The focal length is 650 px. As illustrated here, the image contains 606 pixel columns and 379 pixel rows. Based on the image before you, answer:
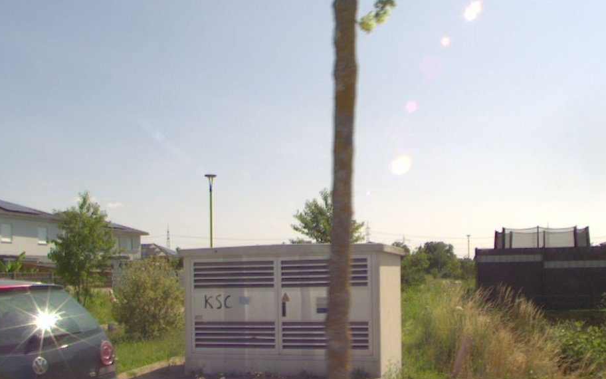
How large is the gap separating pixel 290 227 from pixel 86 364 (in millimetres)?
23337

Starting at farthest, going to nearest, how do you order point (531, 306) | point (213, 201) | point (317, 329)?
point (213, 201), point (531, 306), point (317, 329)

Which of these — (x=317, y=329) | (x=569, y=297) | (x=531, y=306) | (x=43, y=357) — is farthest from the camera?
(x=569, y=297)

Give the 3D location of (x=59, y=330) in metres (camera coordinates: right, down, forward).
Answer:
(-1.86, 1.03, 4.92)

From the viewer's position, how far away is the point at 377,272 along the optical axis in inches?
330

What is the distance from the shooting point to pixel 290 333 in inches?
341

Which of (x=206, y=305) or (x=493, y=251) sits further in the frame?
(x=493, y=251)

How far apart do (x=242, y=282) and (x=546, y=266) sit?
13228 mm

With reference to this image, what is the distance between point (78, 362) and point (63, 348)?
0.19 m

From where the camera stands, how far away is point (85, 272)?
2537 cm

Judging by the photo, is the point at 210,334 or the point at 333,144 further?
the point at 210,334

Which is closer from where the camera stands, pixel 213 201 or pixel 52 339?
pixel 52 339

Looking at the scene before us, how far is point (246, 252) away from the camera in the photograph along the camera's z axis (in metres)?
8.89

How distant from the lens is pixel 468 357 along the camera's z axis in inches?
386

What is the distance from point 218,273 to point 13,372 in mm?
5133

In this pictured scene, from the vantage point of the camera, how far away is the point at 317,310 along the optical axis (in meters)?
8.59

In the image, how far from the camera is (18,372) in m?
3.90

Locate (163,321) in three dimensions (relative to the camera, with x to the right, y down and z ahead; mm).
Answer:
(-3149, 2835, 14470)

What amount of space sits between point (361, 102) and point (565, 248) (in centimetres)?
1883

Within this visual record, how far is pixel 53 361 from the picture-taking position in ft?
13.5

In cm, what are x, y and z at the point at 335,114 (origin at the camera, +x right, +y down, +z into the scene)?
(12, -26, 245)

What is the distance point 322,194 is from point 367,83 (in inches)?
1017

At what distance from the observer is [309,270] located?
8.69m
